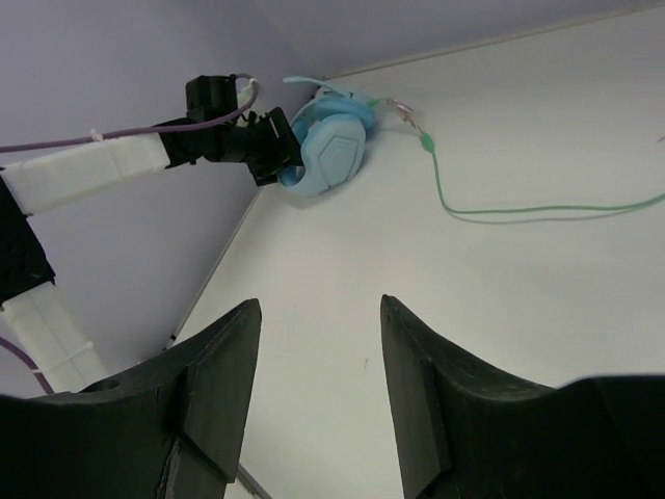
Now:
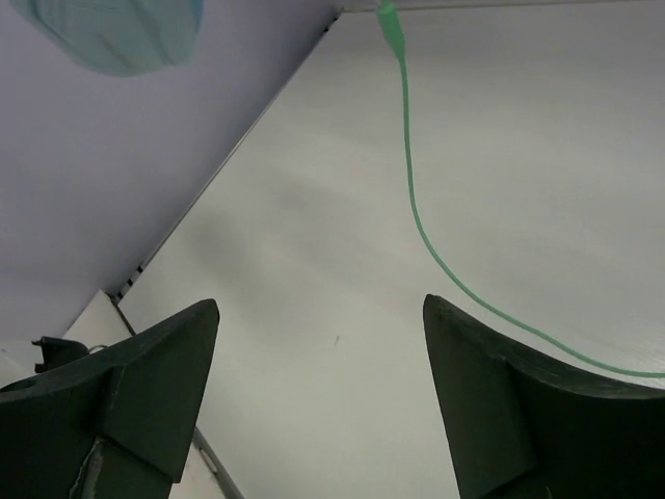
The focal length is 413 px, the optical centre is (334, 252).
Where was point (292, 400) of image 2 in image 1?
[334, 427]
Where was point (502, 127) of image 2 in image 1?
[482, 148]
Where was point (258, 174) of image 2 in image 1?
[271, 229]
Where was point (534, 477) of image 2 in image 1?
on the gripper
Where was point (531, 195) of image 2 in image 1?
[518, 201]
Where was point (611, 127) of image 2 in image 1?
[575, 131]
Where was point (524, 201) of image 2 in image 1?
[513, 207]
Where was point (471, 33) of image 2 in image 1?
[440, 76]
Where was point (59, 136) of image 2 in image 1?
[92, 224]
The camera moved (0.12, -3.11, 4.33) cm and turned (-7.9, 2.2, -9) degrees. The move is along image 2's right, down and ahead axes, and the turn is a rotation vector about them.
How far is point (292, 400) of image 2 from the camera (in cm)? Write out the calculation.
Same point in image 1: (334, 427)
Lens distortion: small
Corrected for the turn = (334, 427) rotated by (7.9, -2.2, 9) degrees = (297, 360)
Disparity in y = 360 - 400 = -40 px
Pixels from centre = 360 - 252 = 108 px
Depth = (focal length * move down - pixels from centre * move ahead) / disparity = (413 * (-3.11) - 108 * 4.33) / (-40) = (-1284.43 - 467.64) / (-40) = -1752.07 / (-40) = 43.8 cm
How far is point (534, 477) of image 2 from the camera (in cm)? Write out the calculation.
Same point in image 1: it moves with the camera, so can't triangulate
Depth ~ 6.9 cm
